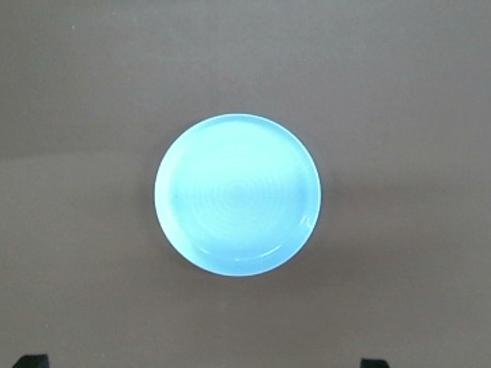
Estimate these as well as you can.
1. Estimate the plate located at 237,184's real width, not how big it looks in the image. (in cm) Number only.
18
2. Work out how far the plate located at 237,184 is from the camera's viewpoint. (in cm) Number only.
60
